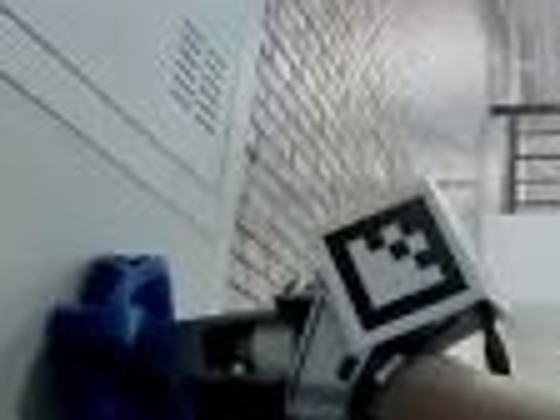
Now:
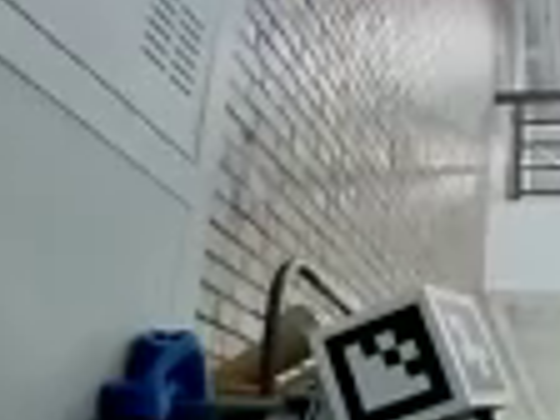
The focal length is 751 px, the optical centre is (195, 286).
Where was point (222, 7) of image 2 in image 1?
[243, 44]
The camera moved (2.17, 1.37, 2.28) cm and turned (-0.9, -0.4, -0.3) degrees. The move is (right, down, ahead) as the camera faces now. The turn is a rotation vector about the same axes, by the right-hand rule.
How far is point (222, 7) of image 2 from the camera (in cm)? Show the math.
Same point in image 1: (243, 44)
Lens distortion: too large to triangulate
Depth by eye: about 58.6 cm
